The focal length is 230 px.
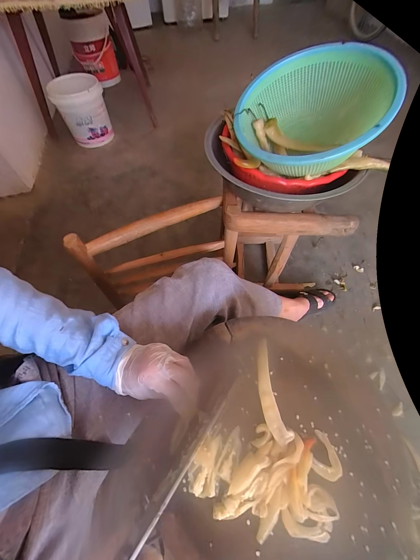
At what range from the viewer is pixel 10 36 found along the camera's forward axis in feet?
3.034

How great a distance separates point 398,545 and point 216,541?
0.697ft

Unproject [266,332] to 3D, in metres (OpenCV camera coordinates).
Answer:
(0.097, 0.090, 0.399)

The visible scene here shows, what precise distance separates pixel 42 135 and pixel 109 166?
37.5cm

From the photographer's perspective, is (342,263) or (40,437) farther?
(342,263)

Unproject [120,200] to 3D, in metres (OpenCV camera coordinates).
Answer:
(-0.439, -0.392, 1.135)

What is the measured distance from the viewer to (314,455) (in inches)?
12.23

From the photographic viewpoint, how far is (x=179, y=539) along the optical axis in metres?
0.278

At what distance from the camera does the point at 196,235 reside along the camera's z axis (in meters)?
1.066

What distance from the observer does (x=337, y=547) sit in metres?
0.270

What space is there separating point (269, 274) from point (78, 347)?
57.4cm

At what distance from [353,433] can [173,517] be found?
0.263 meters

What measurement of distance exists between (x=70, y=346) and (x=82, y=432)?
0.431 feet

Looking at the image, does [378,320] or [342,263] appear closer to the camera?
[378,320]

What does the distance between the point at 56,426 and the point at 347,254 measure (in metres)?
1.023

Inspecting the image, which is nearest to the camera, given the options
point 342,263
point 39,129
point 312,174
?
point 312,174

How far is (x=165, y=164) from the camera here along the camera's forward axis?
1147 millimetres

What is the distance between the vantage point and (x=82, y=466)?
0.312 metres

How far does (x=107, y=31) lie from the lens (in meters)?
1.290

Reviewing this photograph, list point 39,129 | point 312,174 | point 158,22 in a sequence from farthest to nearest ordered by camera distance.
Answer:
point 158,22 > point 39,129 > point 312,174

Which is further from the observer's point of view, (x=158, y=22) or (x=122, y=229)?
(x=158, y=22)

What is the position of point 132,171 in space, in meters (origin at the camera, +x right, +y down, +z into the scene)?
(-0.402, -0.560, 1.194)

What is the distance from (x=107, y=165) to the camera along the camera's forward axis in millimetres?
1210
